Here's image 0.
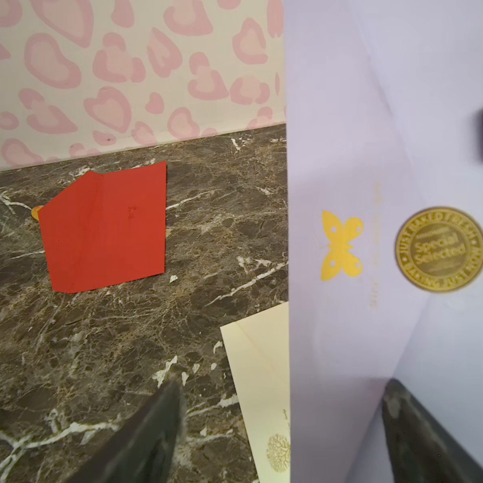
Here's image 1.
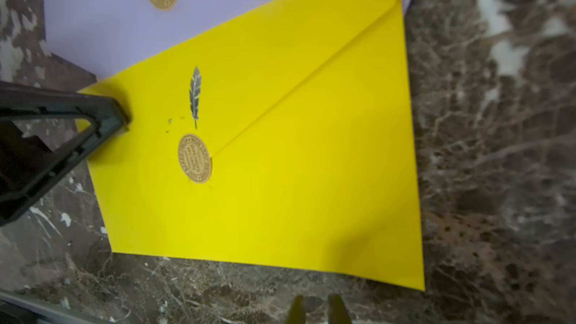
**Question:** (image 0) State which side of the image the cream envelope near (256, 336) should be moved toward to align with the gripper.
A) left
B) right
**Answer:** B)

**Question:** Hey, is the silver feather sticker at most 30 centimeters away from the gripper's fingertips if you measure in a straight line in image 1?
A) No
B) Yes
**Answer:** B)

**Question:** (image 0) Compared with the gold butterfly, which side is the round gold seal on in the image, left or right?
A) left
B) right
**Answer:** B)

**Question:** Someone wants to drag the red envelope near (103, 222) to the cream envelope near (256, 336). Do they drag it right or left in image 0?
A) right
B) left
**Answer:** A)

